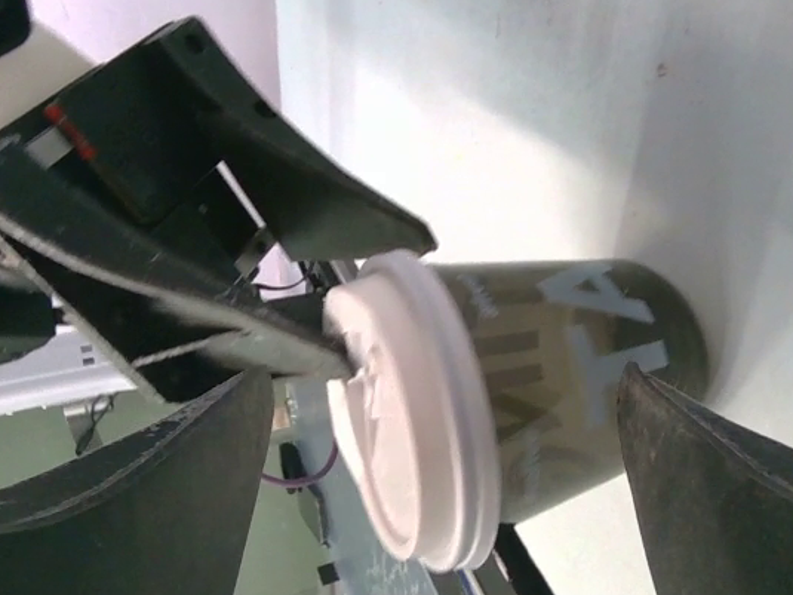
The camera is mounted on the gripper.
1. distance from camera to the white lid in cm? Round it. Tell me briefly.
Looks like 15 centimetres.
